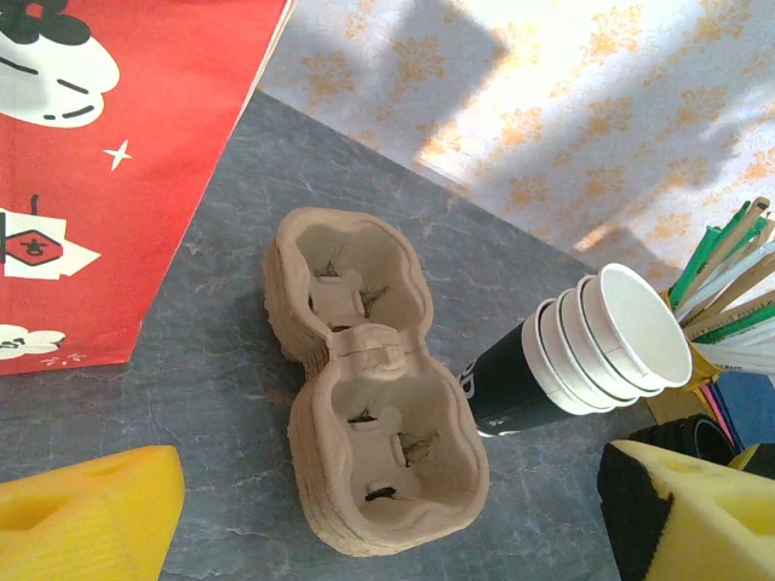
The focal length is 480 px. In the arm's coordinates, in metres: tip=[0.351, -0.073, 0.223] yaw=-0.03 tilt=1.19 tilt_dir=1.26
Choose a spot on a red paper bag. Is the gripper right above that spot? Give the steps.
Red paper bag: pixel (110, 182)
Going straight down, the gripper lands at: (152, 579)
Offset right in the image: about -0.072 m
Offset up in the image: about 0.089 m
Image right, in the arm's axes = (cos(yaw), sin(yaw)) = (cos(-0.03), sin(-0.03)) = (1.000, -0.030)
Image up, in the arm's axes = (-sin(yaw), cos(yaw)) = (0.030, 1.000)
Move = offset right * image right + offset up * image up = -0.072 * (1.000, -0.030) + 0.089 * (0.030, 1.000) = (-0.069, 0.091) m
Goal = tip + move = (0.351, -0.073) + (-0.069, 0.091) = (0.282, 0.018) m
Distance to move = sqrt((-0.069)^2 + 0.091^2) = 0.114 m
Lined up (within 0.02 m)? 0.114 >= 0.02, so no
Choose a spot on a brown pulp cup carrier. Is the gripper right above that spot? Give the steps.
Brown pulp cup carrier: pixel (365, 401)
Going straight down, the gripper lands at: (152, 579)
Offset right in the image: about 0.087 m
Offset up in the image: about 0.095 m
Image right, in the arm's axes = (cos(yaw), sin(yaw)) = (cos(-0.03), sin(-0.03)) = (1.000, -0.030)
Image up, in the arm's axes = (-sin(yaw), cos(yaw)) = (0.030, 1.000)
Move = offset right * image right + offset up * image up = 0.087 * (1.000, -0.030) + 0.095 * (0.030, 1.000) = (0.090, 0.092) m
Goal = tip + move = (0.351, -0.073) + (0.090, 0.092) = (0.441, 0.019) m
Distance to move = sqrt(0.090^2 + 0.092^2) = 0.129 m
Lined up (within 0.02 m)? 0.129 >= 0.02, so no
